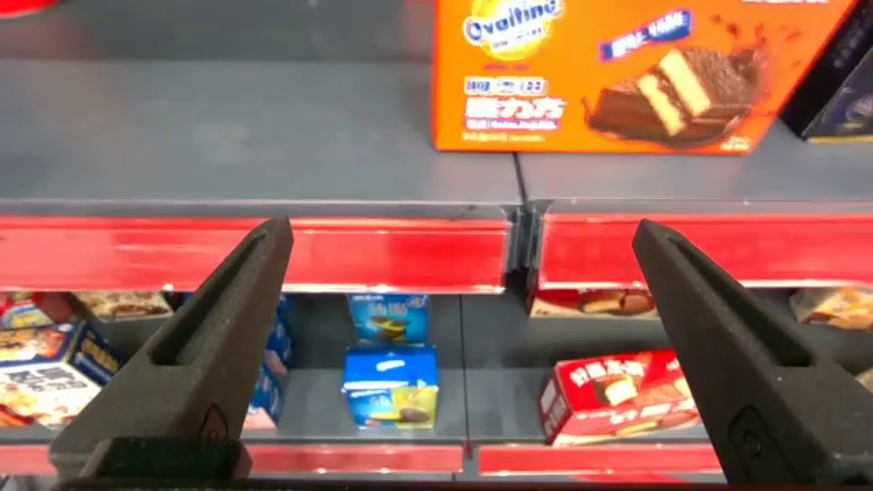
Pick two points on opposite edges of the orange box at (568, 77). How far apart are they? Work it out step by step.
Real span ≈ 17.4 cm
Endpoints: (434, 77), (801, 77)
Apparent span = 801 - 434 = 367 px
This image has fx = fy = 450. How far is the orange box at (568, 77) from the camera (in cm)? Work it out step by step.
Depth = focal length × real span / apparent span = 450 × 17.4 / 367 = 21.3 cm
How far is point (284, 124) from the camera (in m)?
0.27
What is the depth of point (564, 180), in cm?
23.5
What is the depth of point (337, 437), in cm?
54.0
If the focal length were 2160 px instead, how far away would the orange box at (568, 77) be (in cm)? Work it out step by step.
Depth = focal length × real span / apparent span = 2160 × 17.4 / 367 = 102.4 cm
